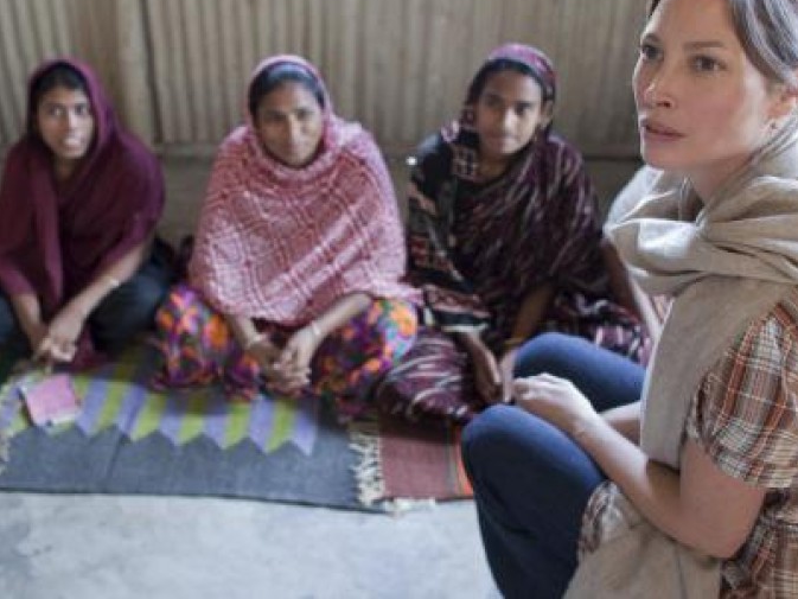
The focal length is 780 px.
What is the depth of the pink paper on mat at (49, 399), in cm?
212.9
